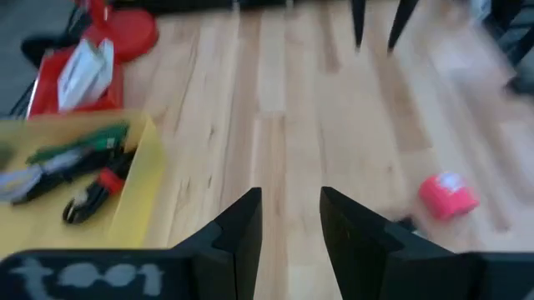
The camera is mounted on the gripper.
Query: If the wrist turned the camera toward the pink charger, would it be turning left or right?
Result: Right
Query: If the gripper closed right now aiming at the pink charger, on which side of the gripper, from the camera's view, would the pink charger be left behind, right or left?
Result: Right
